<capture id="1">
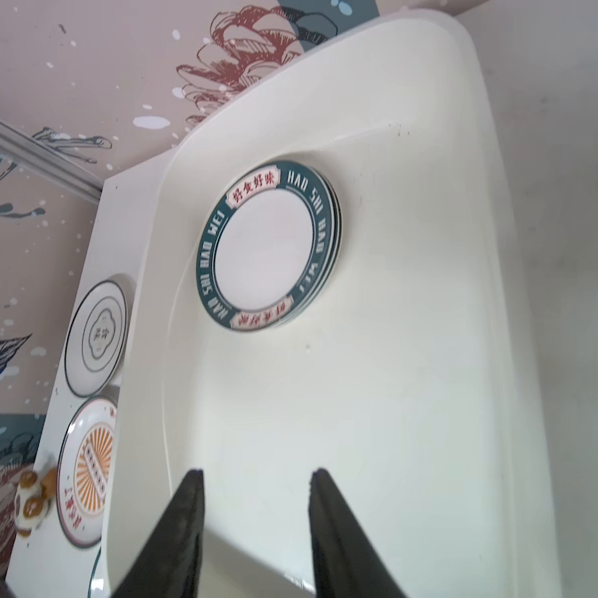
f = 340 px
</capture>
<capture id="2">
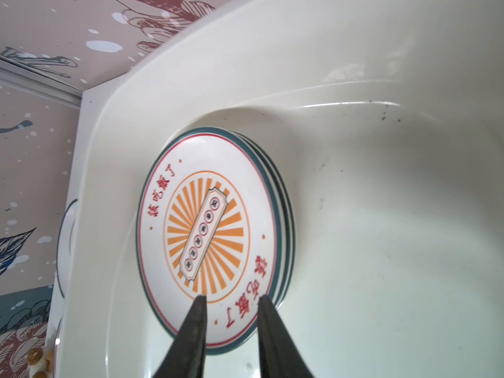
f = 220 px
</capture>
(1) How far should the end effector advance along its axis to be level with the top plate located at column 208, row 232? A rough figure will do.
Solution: Approximately 10 cm.
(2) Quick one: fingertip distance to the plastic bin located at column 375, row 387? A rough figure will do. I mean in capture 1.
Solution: Approximately 21 cm.
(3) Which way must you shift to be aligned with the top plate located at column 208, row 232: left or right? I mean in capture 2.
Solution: Left.
